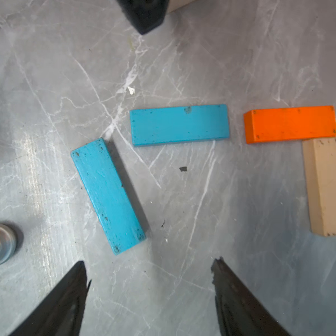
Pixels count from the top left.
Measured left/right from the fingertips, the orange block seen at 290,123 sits 5.2 inches right.
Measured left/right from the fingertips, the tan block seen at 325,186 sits 6.6 inches right.
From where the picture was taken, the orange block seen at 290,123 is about 7.1 inches away.
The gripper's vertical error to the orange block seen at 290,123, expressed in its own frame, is 1.6 inches up.
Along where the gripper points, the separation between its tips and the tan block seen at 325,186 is 3.6 inches.
